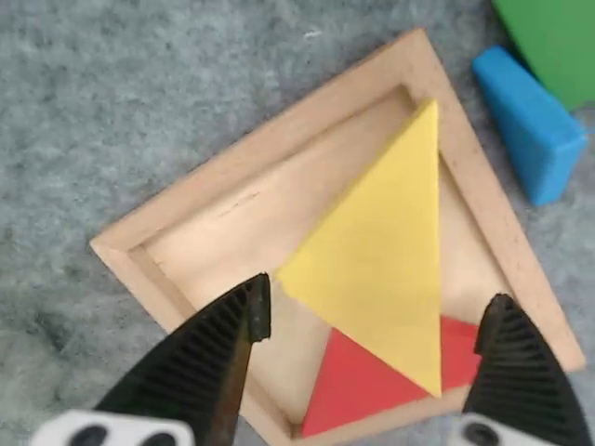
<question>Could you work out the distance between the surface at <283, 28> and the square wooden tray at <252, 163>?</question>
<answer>1.6 in</answer>
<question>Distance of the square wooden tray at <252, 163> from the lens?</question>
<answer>5.4 in</answer>
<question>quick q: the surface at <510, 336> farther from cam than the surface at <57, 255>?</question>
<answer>no</answer>
